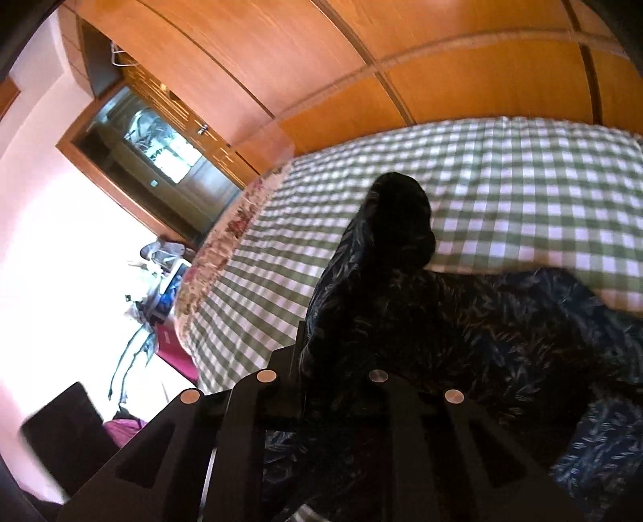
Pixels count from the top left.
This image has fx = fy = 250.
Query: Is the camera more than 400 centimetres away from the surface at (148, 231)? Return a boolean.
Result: false
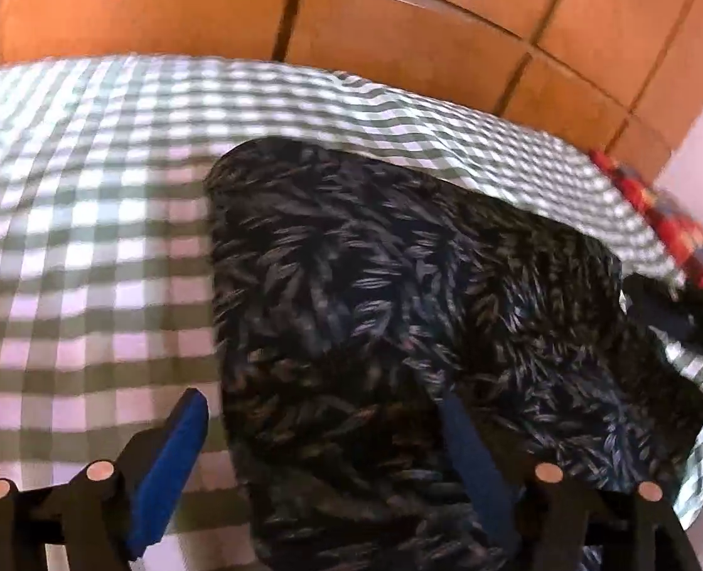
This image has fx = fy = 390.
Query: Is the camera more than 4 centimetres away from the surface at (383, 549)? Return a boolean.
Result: true
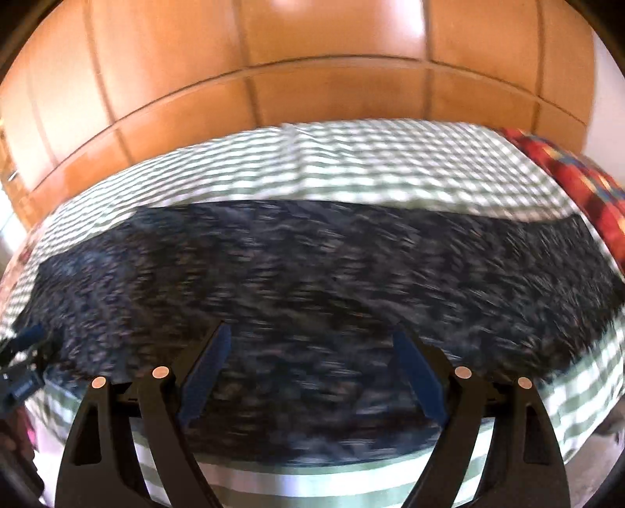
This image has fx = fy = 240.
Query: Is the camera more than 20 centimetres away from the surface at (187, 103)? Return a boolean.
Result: true
